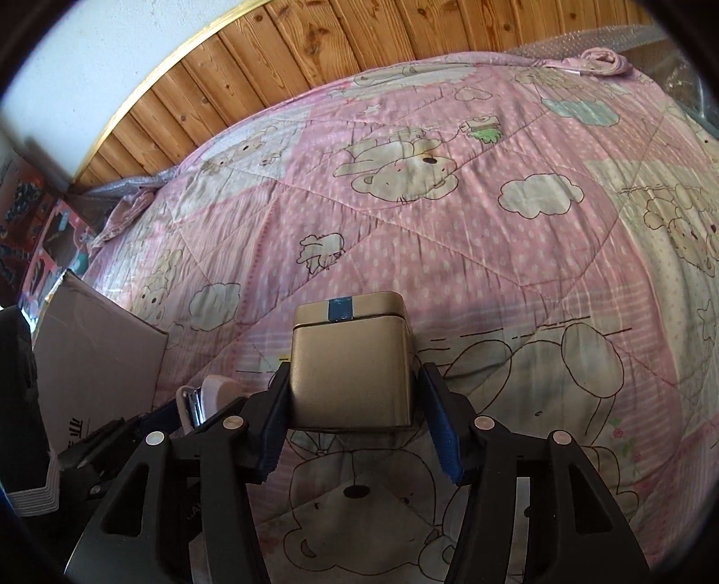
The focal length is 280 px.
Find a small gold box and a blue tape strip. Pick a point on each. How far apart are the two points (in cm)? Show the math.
Small gold box: at (353, 349), depth ≈ 10.2 cm
Blue tape strip: at (340, 307), depth ≈ 11.1 cm
Offset in the image plane ≈ 1.6 cm
Depth offset = 11.1 - 10.2 = 0.9 cm
Distance = √(offset in the image plane² + depth offset²) = √(1.6² + 0.9²) = 1.8 cm
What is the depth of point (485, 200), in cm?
16.4
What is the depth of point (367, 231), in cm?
18.6
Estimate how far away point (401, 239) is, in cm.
17.2
